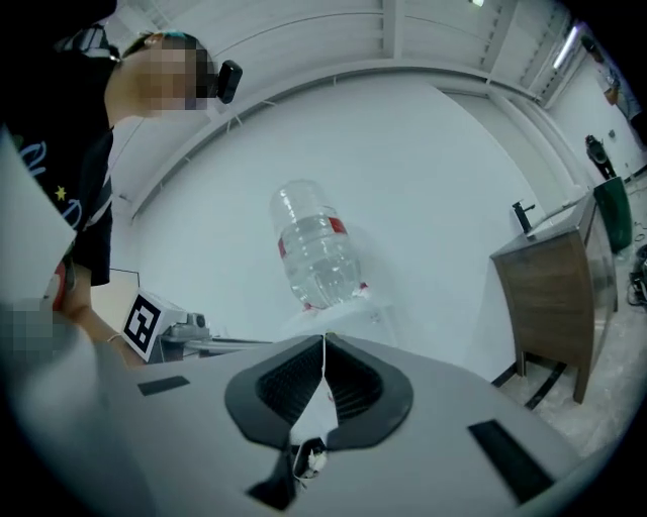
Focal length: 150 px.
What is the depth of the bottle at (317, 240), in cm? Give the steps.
Actual size ≈ 21.8 cm
Endpoints: (280, 254), (346, 231)
Apparent size = √((346 - 280)² + (254 - 231)²) = 70 px
Depth = focal length × actual size / apparent size = 150 × 21.8 / 70 = 46.7 cm
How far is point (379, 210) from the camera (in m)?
0.708
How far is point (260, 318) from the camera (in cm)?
72.4
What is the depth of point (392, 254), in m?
0.659
